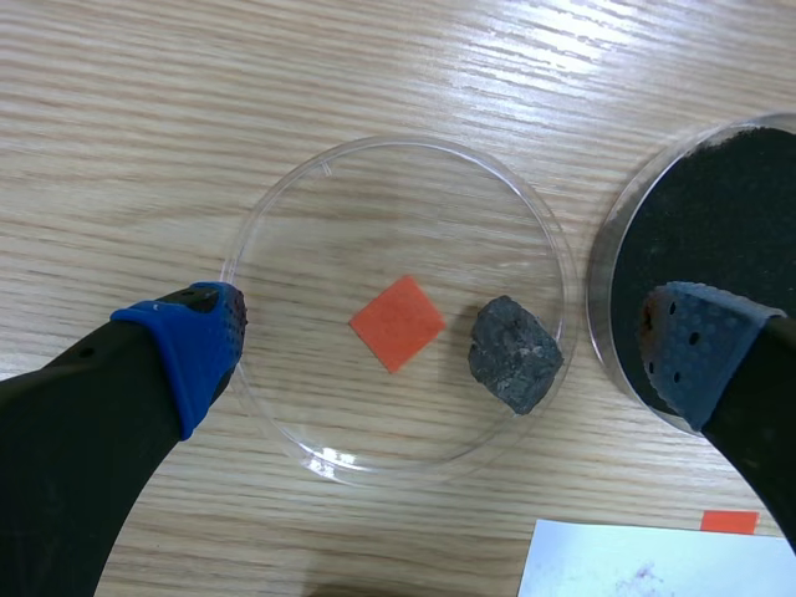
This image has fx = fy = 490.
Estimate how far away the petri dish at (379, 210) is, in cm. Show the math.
Real span ≈ 10.0 cm
Edge pixels: (382, 136), (423, 481)
Apparent span = sqrt((423 - 382)^2 + (481 - 136)^2) = 347 px
Distance from the camera = focal length * real span / apparent span = 490 * 10.0 / 347 = 14.1 cm
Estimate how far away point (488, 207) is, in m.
0.133
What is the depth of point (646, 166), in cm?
13.6
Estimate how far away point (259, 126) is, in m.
0.122
